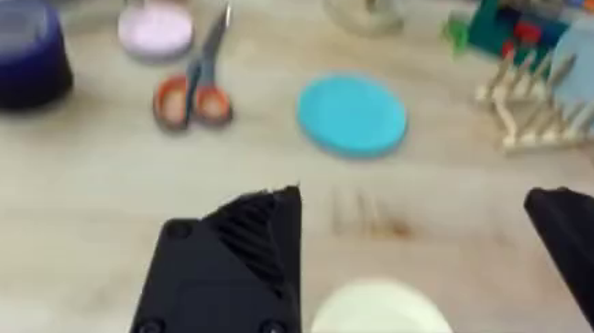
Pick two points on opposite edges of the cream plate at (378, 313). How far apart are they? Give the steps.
Real size ≈ 9.8 cm
Opposite edges: (318, 307), (437, 307)
Size in the image = 437 − 318 = 119 px
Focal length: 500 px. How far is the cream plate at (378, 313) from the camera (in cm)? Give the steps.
Distance = focal length × real size / size in the image = 500 × 9.8 / 119 = 41.2 cm
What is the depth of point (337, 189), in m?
0.463
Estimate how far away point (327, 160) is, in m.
0.484
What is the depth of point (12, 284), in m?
0.370
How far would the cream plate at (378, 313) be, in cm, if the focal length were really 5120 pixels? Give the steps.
Distance = focal length × real size / size in the image = 5120 × 9.8 / 119 = 421.6 cm
